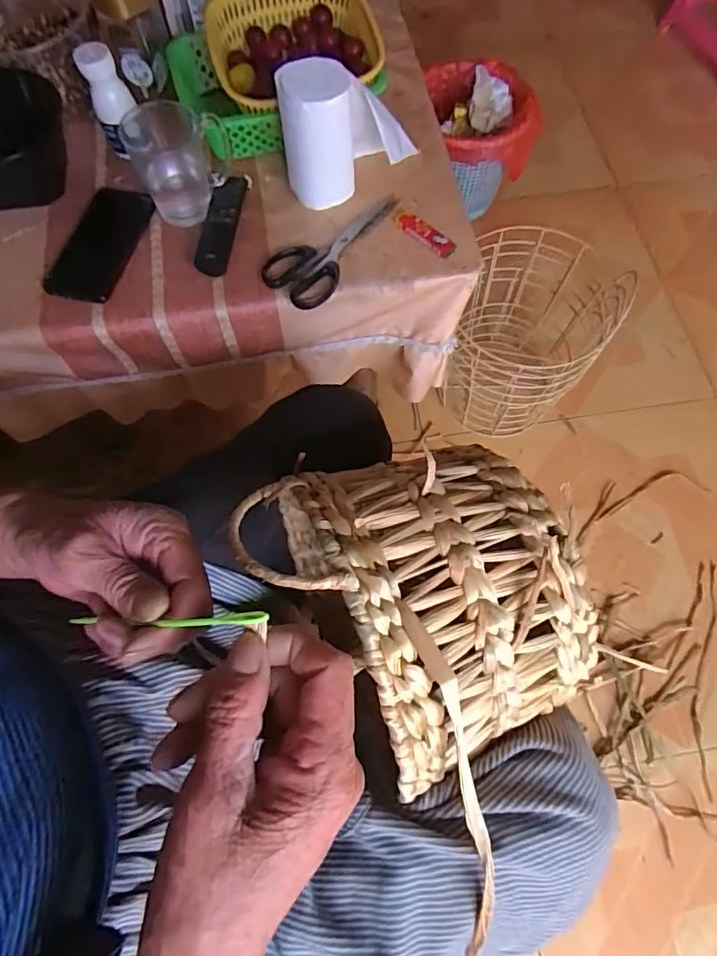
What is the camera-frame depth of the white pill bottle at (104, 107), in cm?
62.8
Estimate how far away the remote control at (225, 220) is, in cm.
61.5
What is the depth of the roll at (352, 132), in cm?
59.5
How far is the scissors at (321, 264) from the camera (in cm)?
61.9
